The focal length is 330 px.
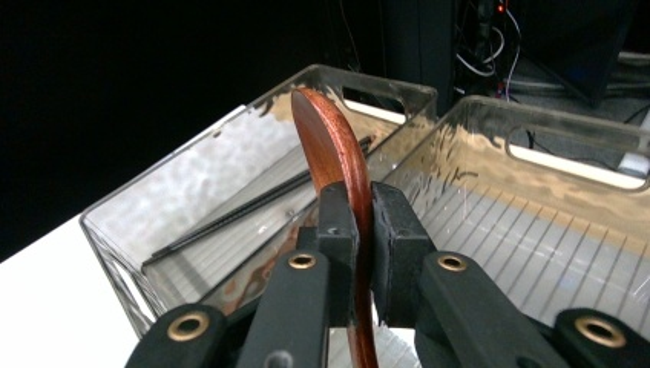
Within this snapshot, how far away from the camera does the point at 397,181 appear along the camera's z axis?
219mm

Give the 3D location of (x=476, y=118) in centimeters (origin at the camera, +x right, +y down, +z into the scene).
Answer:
(11.5, -5.0, 25.3)

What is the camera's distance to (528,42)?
4.539ft

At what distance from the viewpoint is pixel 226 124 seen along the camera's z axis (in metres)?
0.316

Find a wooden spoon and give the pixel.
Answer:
[330,144]

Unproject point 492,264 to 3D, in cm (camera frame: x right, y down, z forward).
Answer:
(11.6, 5.5, 22.8)

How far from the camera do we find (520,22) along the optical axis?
1.376 m

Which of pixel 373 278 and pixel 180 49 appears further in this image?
pixel 180 49

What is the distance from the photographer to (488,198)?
270 millimetres

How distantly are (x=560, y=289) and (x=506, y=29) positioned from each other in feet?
4.922

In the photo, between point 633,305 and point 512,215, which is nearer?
point 633,305

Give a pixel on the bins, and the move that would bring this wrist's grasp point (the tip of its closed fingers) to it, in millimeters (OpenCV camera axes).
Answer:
(230, 184), offset (-105, -6, 230)

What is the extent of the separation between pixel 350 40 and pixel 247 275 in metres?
1.277

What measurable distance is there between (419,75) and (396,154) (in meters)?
1.156

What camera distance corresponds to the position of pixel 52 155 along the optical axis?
743mm

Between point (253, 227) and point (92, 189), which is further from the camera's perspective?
point (92, 189)

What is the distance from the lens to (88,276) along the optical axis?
1.035 feet

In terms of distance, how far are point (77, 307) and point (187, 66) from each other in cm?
78.7

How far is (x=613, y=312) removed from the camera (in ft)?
0.625
